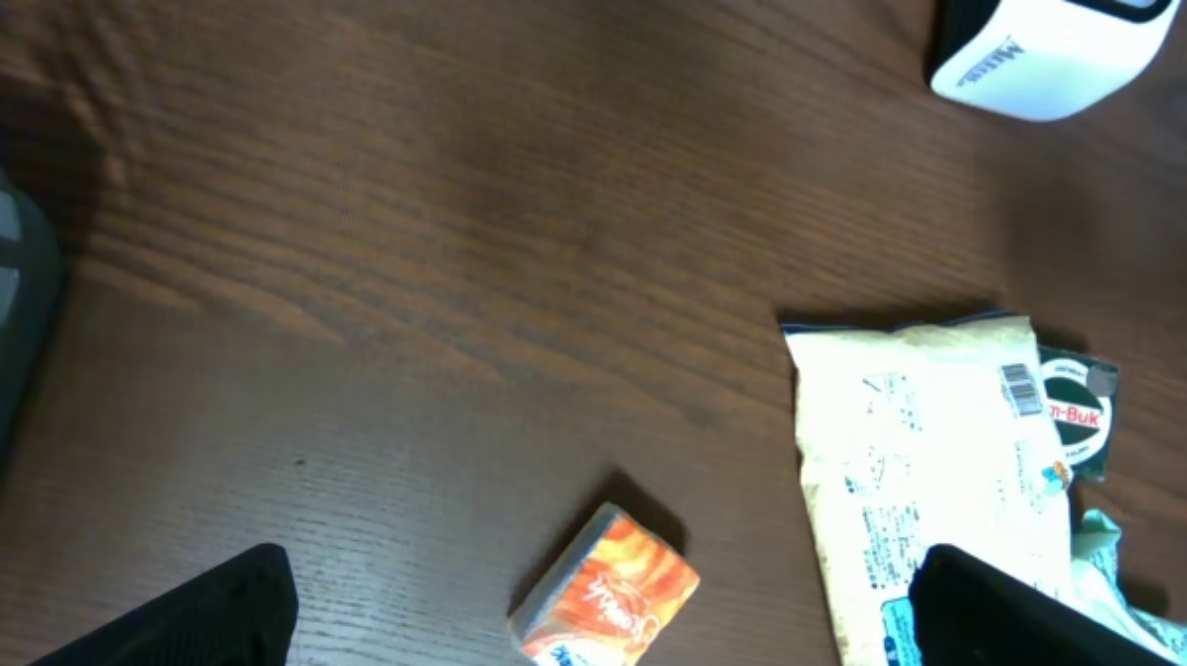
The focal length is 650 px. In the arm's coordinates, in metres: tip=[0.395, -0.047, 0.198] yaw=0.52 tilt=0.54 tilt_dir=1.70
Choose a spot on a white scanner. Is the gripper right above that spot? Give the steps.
White scanner: at (1039, 56)
Where the gripper would land: (495, 446)
Error right in the picture ≈ 0.247 m
Error up in the picture ≈ 0.186 m
Picture right, in the arm's axes = (cos(yaw), sin(yaw)) = (cos(0.52), sin(0.52)) = (0.868, 0.497)
Picture up, in the arm's axes = (-sin(yaw), cos(yaw)) = (-0.497, 0.868)
Move = error right · picture right + error up · picture up = 0.247 · (0.868, 0.497) + 0.186 · (-0.497, 0.868) = (0.122, 0.284) m
New position = tip + move = (0.395, -0.047) + (0.122, 0.284) = (0.517, 0.237) m
Distance to move = √(0.122² + 0.284²) = 0.309 m
Lined up (within 0.02 m)? 0.309 ≥ 0.02, so no
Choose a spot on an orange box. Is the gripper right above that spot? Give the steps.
Orange box: at (618, 583)
Where the gripper would land: (495, 446)
Error right in the picture ≈ 0.051 m
Error up in the picture ≈ -0.057 m
Picture right, in the arm's axes = (cos(yaw), sin(yaw)) = (cos(0.52), sin(0.52)) = (0.868, 0.497)
Picture up, in the arm's axes = (-sin(yaw), cos(yaw)) = (-0.497, 0.868)
Move = error right · picture right + error up · picture up = 0.051 · (0.868, 0.497) + (-0.057) · (-0.497, 0.868) = (0.073, -0.024) m
New position = tip + move = (0.395, -0.047) + (0.073, -0.024) = (0.468, -0.071) m
Distance to move = √(0.073² + (-0.024)²) = 0.077 m
Lined up (within 0.02 m)? 0.077 ≥ 0.02, so no
